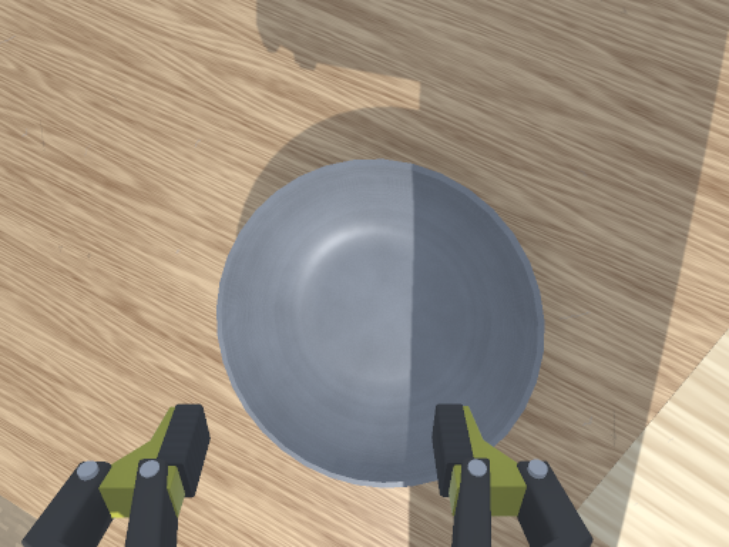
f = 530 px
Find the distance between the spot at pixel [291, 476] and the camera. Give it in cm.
32.9cm.
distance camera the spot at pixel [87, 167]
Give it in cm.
33.5cm.
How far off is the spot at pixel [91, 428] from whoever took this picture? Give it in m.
0.358m.
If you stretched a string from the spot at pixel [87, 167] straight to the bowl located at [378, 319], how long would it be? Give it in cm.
20.7cm.
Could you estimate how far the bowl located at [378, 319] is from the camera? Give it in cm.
30.0cm.
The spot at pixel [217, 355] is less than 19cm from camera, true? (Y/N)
N.
